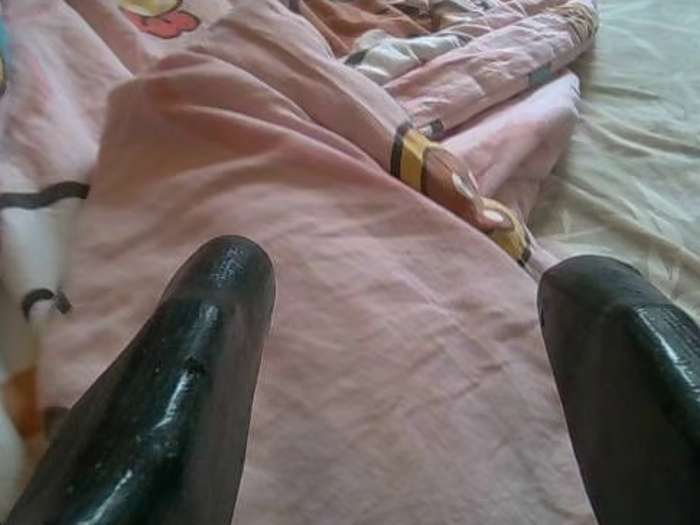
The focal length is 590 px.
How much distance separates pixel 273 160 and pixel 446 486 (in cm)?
12.7

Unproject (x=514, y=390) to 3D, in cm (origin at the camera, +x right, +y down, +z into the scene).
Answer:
(5.4, 4.2, 19.2)

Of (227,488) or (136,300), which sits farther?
(136,300)

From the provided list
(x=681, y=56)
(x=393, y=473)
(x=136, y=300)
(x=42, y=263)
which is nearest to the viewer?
(x=393, y=473)

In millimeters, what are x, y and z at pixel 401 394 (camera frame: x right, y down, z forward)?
(15, 39, 174)

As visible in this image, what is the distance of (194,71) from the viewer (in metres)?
0.240

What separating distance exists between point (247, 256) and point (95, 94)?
0.269 metres

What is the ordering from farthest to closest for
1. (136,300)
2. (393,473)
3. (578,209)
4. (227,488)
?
(578,209) > (136,300) > (393,473) > (227,488)

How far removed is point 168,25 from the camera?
429 millimetres

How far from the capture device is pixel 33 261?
233 millimetres

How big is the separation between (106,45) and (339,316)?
0.949ft

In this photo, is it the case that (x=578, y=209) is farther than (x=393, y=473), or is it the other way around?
(x=578, y=209)

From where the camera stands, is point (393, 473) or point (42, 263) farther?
point (42, 263)

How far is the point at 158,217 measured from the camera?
0.218m

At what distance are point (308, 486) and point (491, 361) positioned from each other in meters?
0.074

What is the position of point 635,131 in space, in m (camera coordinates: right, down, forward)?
(0.232, -0.106, 0.465)

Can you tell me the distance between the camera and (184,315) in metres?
0.074

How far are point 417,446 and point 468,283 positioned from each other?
6.4 cm

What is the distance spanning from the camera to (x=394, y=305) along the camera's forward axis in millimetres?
191

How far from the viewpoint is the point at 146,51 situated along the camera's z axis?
1.261ft

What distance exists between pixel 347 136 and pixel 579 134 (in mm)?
279

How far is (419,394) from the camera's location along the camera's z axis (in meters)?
0.176

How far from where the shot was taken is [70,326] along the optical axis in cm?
19.6
